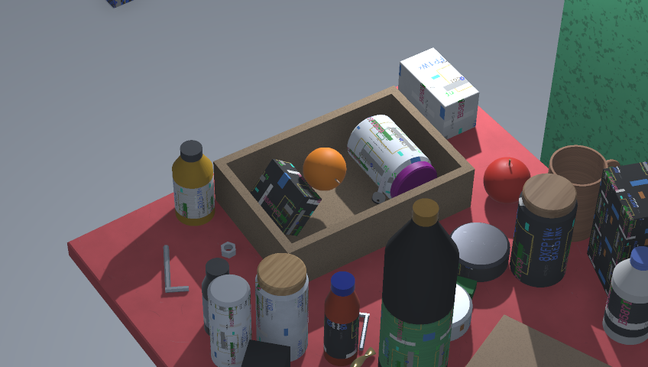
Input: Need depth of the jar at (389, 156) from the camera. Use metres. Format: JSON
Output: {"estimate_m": 2.24}
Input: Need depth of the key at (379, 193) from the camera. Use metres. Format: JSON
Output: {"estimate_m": 2.22}
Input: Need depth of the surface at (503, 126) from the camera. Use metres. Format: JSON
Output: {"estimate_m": 3.71}
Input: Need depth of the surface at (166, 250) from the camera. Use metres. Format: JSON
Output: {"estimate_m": 2.21}
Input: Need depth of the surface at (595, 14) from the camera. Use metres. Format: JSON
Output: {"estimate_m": 2.55}
